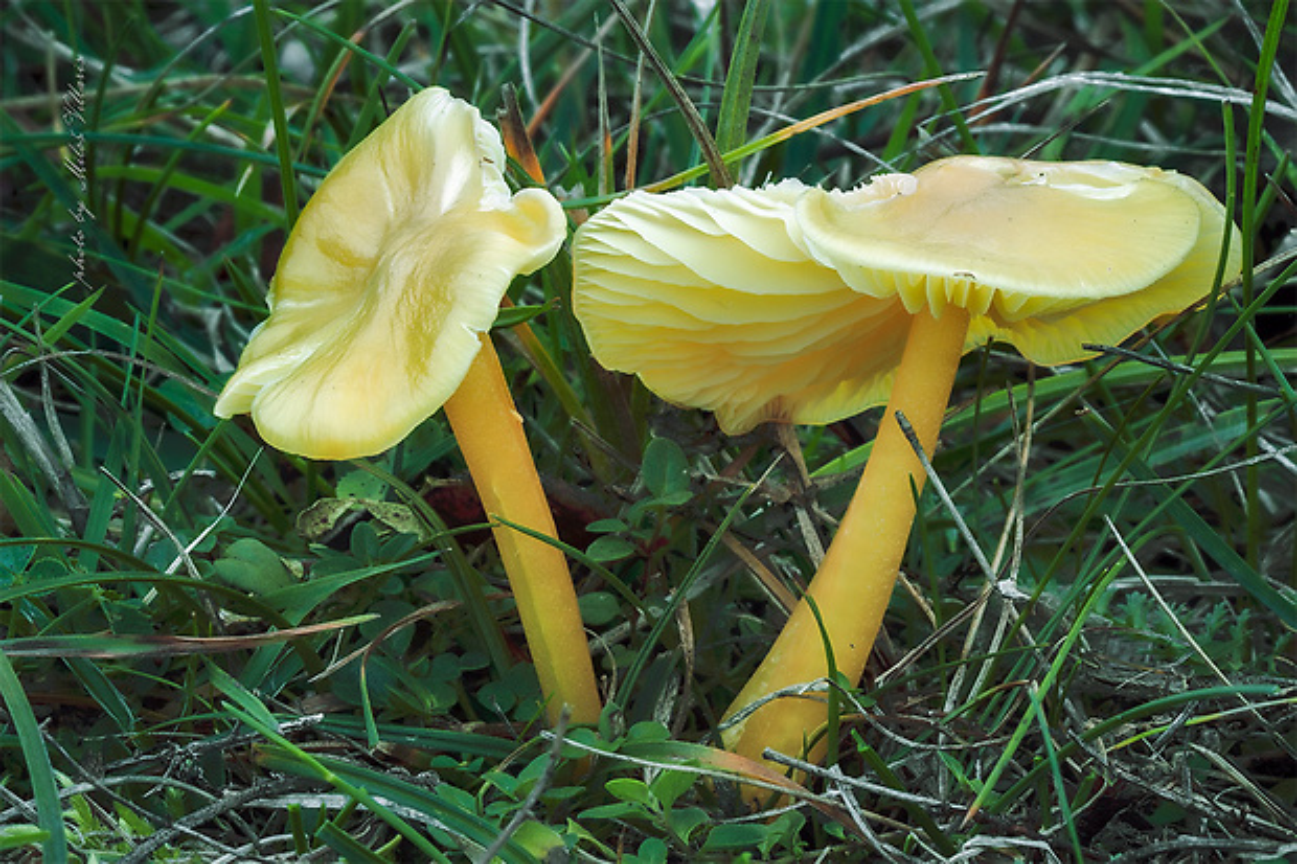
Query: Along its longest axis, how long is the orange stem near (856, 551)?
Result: Approximately 1.9 in.
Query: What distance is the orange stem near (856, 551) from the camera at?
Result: Depth: 6.1 in.
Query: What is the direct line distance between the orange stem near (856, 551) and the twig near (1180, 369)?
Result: I get 1.3 in.
